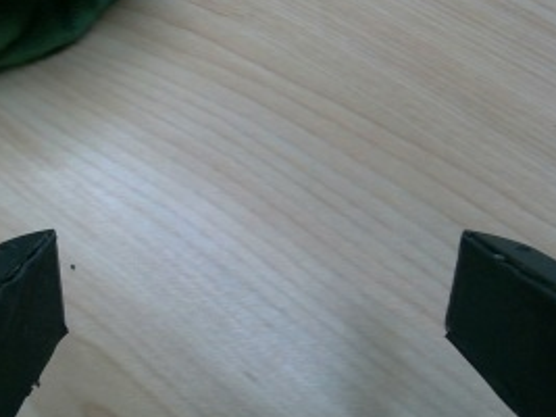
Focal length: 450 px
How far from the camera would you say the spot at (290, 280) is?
Estimated at 13.2 centimetres.

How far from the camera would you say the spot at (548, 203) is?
Estimated at 15.4 centimetres.

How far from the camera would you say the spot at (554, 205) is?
Estimated at 15.4 centimetres.

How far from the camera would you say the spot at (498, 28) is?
Estimated at 18.7 centimetres.

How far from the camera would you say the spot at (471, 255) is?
Estimated at 8.9 centimetres.

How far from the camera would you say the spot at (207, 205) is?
Estimated at 14.0 centimetres.

